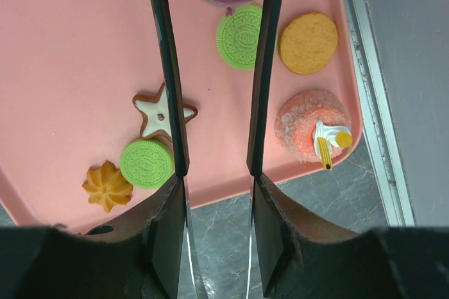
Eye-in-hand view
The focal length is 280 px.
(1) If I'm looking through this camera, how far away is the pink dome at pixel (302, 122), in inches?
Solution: 7.8 in
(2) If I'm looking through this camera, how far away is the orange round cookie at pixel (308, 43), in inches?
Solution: 7.8 in
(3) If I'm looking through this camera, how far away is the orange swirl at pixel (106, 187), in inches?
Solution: 9.1 in
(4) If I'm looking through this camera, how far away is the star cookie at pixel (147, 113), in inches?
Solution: 8.3 in
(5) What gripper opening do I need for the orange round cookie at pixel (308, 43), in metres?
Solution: 0.044 m
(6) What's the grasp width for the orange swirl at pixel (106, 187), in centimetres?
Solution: 3.9 cm
